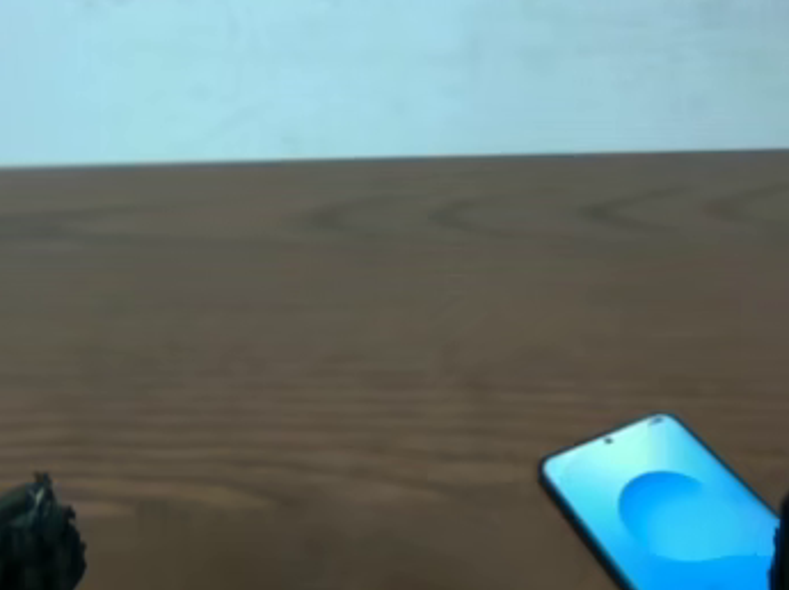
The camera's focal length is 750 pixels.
Question: how much left or right till im lined up with the phone at <668, 515>
Roughly is fine. Don't use digits.
Answer: Ten centimetres to the right.

Question: what is distance of the phone at <668, 515> to the camera
Roughly is fine. Don't use digits.
Answer: Thirty centimetres.

